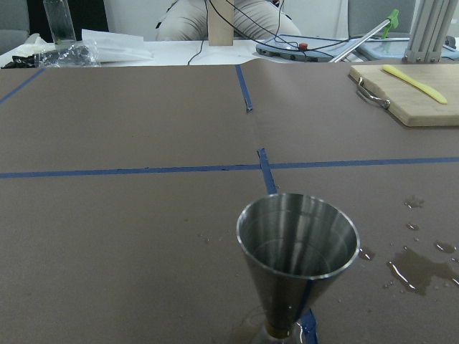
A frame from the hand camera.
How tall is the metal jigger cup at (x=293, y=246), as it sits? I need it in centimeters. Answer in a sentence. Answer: Its top is 11.6 cm up.
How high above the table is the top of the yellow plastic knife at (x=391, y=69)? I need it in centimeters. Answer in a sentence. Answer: It reaches 2.4 cm.
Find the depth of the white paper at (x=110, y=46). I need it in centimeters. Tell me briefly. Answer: Roughly 104.8 cm from the viewpoint.
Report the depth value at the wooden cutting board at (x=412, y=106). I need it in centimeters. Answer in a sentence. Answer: The camera is 48.2 cm from the wooden cutting board at (x=412, y=106).
